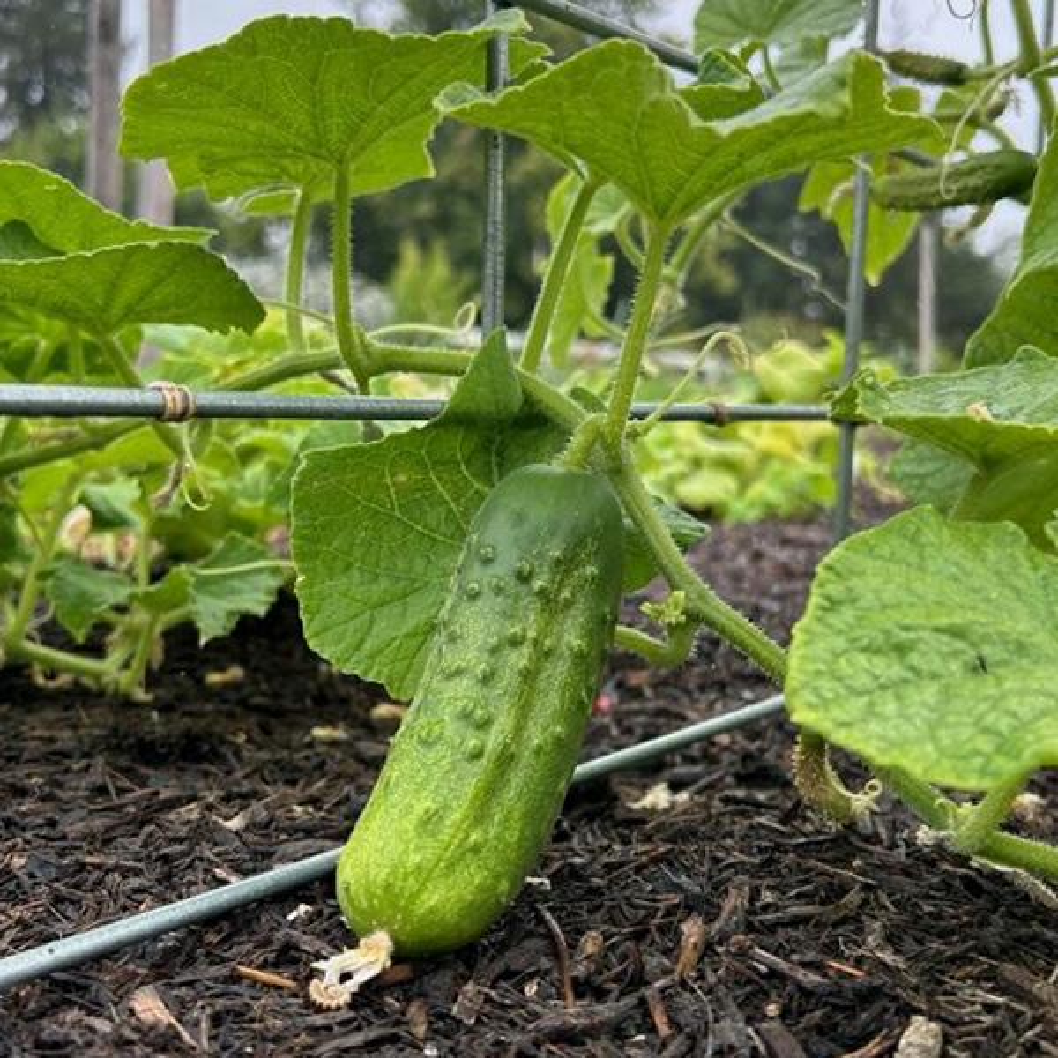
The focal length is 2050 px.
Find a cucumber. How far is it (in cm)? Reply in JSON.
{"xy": [492, 716], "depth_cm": 53.2}
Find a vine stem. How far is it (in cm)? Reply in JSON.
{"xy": [637, 341], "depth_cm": 55.7}
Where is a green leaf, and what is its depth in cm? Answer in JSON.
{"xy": [669, 133], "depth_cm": 50.4}
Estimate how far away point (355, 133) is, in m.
0.57
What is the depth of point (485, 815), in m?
0.53
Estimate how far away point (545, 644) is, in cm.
54.1
